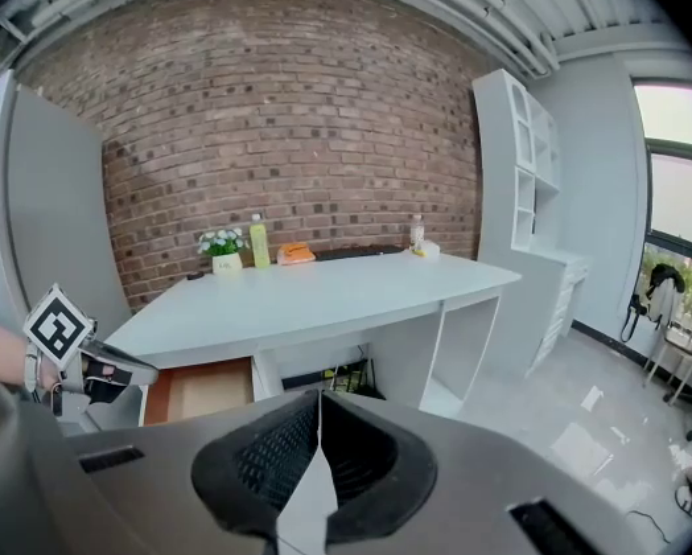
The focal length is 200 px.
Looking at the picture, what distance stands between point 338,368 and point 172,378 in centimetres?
87.6

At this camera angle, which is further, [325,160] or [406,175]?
[406,175]

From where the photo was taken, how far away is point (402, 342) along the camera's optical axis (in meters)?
0.764

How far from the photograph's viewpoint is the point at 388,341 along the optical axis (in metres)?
0.854

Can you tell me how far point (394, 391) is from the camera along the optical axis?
837 millimetres

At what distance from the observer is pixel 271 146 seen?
0.761 m

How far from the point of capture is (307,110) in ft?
2.522

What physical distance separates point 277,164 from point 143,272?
2.622 feet

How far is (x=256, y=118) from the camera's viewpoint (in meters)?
0.702

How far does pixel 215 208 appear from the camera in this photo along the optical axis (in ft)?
2.422

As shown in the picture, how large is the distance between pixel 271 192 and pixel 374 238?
0.558 m

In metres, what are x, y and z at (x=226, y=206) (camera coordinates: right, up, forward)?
(-0.506, 0.316, 0.756)

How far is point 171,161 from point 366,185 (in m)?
0.906

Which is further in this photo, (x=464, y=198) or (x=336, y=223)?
(x=464, y=198)

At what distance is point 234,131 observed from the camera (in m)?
0.683

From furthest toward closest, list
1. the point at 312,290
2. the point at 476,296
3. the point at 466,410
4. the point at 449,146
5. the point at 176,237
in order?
1. the point at 449,146
2. the point at 466,410
3. the point at 176,237
4. the point at 476,296
5. the point at 312,290

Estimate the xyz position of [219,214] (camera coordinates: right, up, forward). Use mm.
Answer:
(-536, 283, 752)

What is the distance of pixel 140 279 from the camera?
655 millimetres

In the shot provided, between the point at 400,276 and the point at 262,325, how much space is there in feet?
1.423

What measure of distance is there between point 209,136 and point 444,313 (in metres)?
1.116

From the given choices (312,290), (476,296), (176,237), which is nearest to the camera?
(312,290)

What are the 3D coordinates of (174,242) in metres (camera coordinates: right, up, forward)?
(-0.744, 0.172, 0.697)
